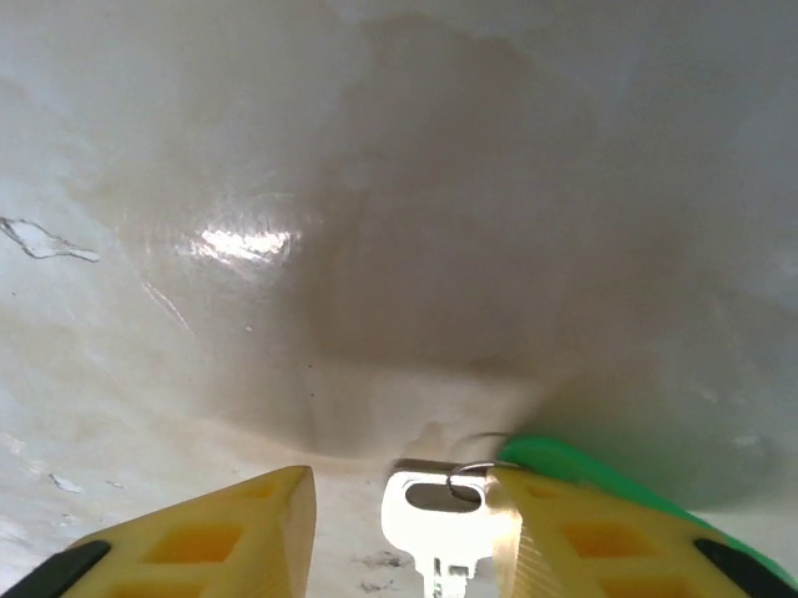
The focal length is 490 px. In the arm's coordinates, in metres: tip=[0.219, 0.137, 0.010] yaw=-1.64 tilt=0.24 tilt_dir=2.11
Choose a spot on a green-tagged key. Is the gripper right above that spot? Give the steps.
Green-tagged key: at (430, 525)
Going straight down, the gripper lands at: (406, 472)
Gap right in the image ≈ 0.006 m
Gap up in the image ≈ -0.012 m
Image right, in the arm's axes = (cos(yaw), sin(yaw)) = (cos(-1.64), sin(-1.64)) = (-0.069, -0.998)
Image up, in the arm's axes = (-sin(yaw), cos(yaw)) = (0.998, -0.069)
Move = gap right · image right + gap up · image up = 0.006 · (-0.069, -0.998) + (-0.012) · (0.998, -0.069) = (-0.012, -0.005) m
Goal = tip + move = (0.219, 0.137) + (-0.012, -0.005) = (0.207, 0.132) m
Length of the move = √((-0.012)² + (-0.005)²) = 0.013 m
Lined up (within 0.02 m)? 0.013 < 0.02, so yes
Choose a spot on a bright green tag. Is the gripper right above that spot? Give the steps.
Bright green tag: at (599, 480)
Going straight down, the gripper lands at: (406, 472)
Gap right in the image ≈ 0.034 m
Gap up in the image ≈ 0.009 m
Image right, in the arm's axes = (cos(yaw), sin(yaw)) = (cos(-1.64), sin(-1.64)) = (-0.069, -0.998)
Image up, in the arm's axes = (-sin(yaw), cos(yaw)) = (0.998, -0.069)
Move = gap right · image right + gap up · image up = 0.034 · (-0.069, -0.998) + 0.009 · (0.998, -0.069) = (0.007, -0.035) m
Goal = tip + move = (0.219, 0.137) + (0.007, -0.035) = (0.226, 0.102) m
Length of the move = √(0.007² + (-0.035)²) = 0.036 m
Lined up (within 0.02 m)? 0.036 ≥ 0.02, so no
